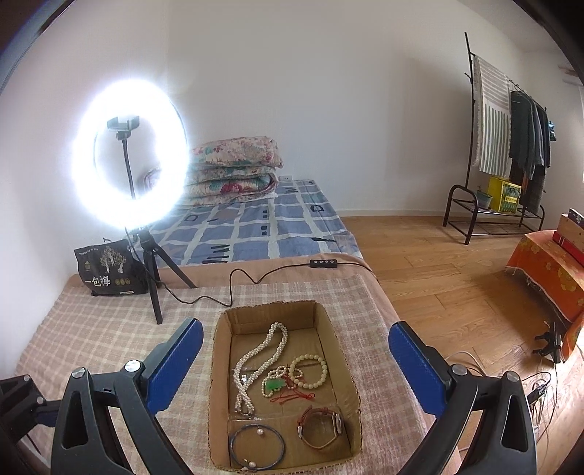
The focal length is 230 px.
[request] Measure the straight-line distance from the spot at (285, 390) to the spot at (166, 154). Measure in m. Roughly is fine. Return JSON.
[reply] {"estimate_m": 0.4}
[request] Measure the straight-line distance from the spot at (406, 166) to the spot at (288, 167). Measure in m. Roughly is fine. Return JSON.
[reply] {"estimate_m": 0.9}
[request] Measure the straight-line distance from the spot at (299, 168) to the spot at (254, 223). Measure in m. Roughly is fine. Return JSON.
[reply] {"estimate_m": 0.8}
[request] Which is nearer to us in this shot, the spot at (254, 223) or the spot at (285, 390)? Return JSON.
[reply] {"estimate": "spot at (285, 390)"}
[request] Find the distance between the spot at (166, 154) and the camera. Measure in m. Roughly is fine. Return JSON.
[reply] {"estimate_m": 0.3}
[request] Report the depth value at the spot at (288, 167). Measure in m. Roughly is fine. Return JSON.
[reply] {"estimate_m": 1.5}
